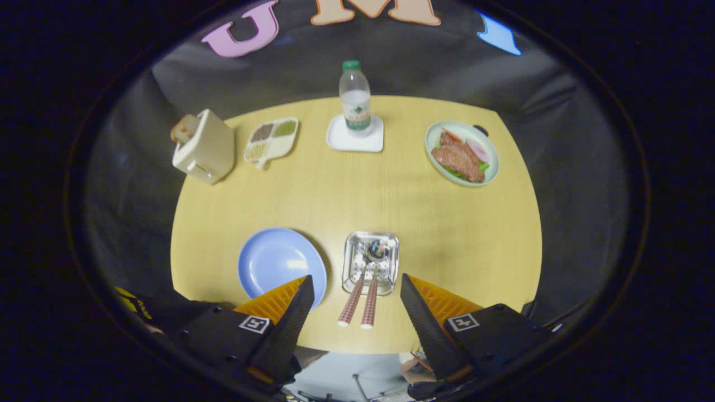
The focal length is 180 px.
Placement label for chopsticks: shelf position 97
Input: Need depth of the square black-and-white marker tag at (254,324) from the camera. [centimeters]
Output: 5.8 centimetres
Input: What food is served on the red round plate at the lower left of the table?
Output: The plate is blue and empty.
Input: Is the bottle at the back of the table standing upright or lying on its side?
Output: Standing upright.
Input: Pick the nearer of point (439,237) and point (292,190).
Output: point (439,237)
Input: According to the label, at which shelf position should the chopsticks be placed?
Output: Shelf position 97.
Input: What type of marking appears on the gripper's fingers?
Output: Square black-and-white marker tags.
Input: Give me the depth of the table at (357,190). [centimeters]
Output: 38.2 centimetres
